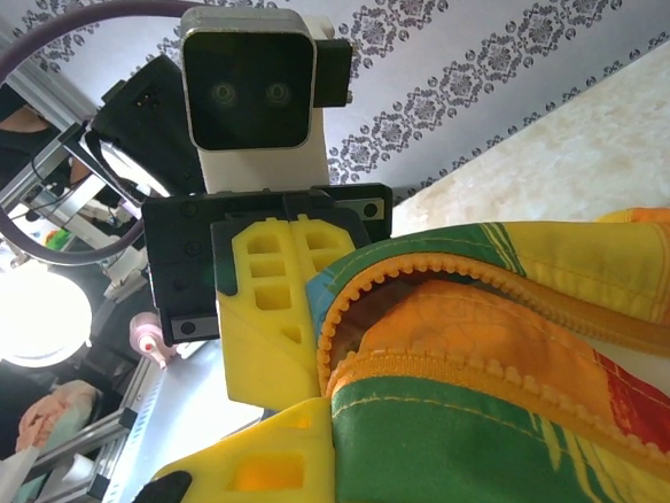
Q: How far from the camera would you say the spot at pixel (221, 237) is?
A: around 146 mm
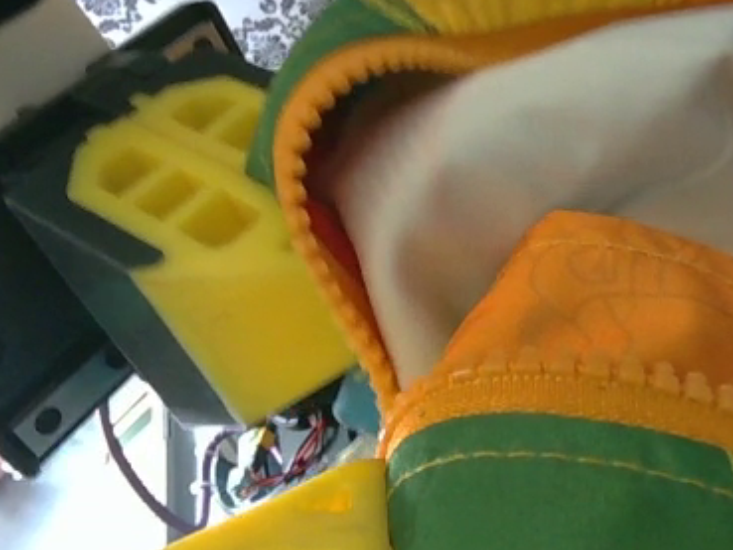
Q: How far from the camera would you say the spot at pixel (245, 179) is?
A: around 128 mm
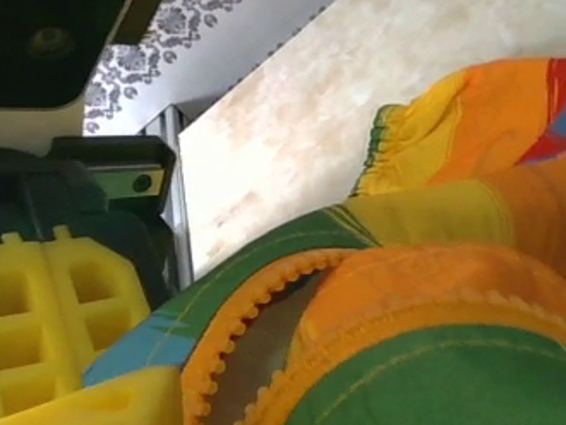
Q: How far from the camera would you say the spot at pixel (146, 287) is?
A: around 151 mm
